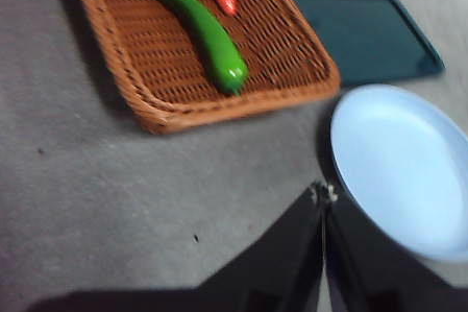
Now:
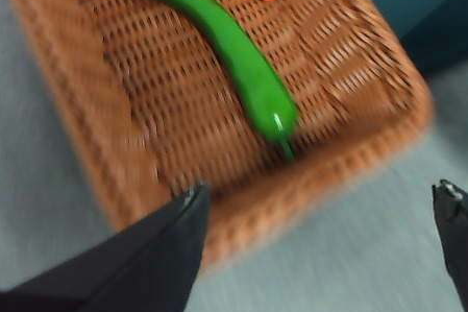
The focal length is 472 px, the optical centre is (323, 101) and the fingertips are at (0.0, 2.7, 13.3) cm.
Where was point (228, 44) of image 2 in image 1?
[203, 25]
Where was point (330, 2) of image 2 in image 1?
[275, 15]
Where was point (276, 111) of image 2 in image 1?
[232, 68]
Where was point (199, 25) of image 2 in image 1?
[181, 14]
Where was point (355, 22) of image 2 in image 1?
[291, 27]
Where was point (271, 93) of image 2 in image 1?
[231, 57]
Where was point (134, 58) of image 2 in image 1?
[129, 25]
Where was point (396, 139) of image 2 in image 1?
[315, 91]
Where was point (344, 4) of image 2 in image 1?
[285, 16]
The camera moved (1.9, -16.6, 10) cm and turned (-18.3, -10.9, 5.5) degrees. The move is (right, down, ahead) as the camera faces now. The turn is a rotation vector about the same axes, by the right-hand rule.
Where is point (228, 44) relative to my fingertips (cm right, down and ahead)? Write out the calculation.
Match in image 1: (203, 25)
Lens distortion: small
Corrected for the turn = (203, 25) rotated by (18.3, 10.9, -5.5) degrees = (273, -130)
Parallax in y = -130 - 44 = -174 px
Pixels from centre = -130 - 101 = -231 px
Depth = (focal length × move down - pixels from centre × move ahead) / parallax = (472 × (-16.6) - (-231) × 10) / (-174) = (-7835.2 - (-2310)) / (-174) = -5525.2 / (-174) = 31.8 cm
Right of the camera = (x - centre x) × depth / focal length = (228 - 323) × 31.8 / 472 = -6.4 cm
Down from the camera = (y - centre y) × depth / focal length = (44 - 101) × 31.8 / 472 = -3.8 cm
From the fingertips = (right, down, depth) - fingertips = (-6.4, -3.8, 31.8) - (0.0, 2.7, 13.3) = (-6.4, -6.5, 18.5) cm
Between the fingers? no
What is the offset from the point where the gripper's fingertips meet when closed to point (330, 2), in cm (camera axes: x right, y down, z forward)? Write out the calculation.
Match in image 1: (275, 15)
Lens distortion: small
Corrected for the turn = (275, 15) rotated by (18.3, 10.9, -5.5) degrees = (349, -155)
Parallax in y = -155 - 2 = -157 px
Pixels from centre = -155 - 101 = -256 px
Depth = (focal length × move down - pixels from centre × move ahead) / parallax = (472 × (-16.6) - (-256) × 10) / (-157) = (-7835.2 - (-2560)) / (-157) = -5275.2 / (-157) = 33.6 cm
Right of the camera = (x - centre x) × depth / focal length = (330 - 323) × 33.6 / 472 = 0.5 cm
Down from the camera = (y - centre y) × depth / focal length = (2 - 101) × 33.6 / 472 = -7.0 cm
From the fingertips = (right, down, depth) - fingertips = (0.5, -7.0, 33.6) - (0.0, 2.7, 13.3) = (0.5, -9.7, 20.3) cm
Between the fingers? no
